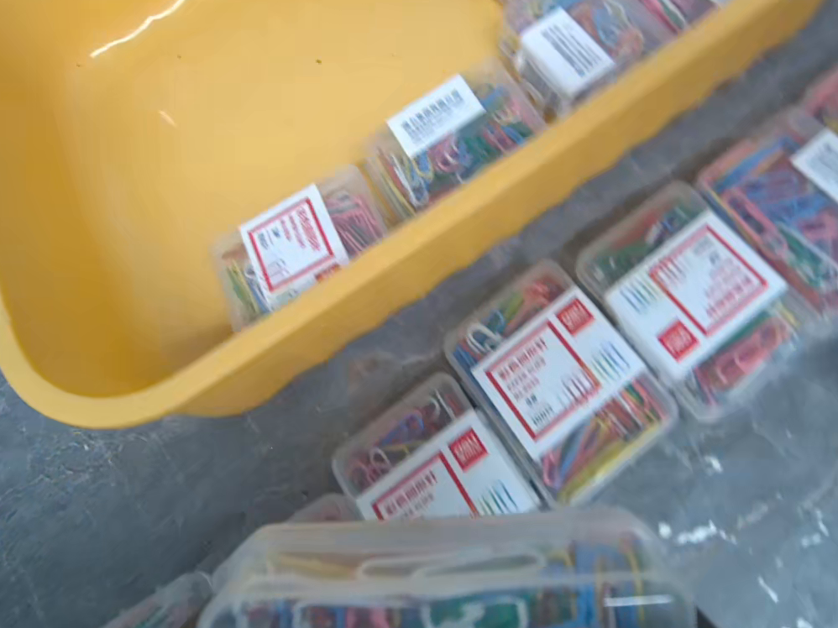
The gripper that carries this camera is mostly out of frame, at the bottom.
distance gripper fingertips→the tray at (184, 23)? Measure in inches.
12.2 inches
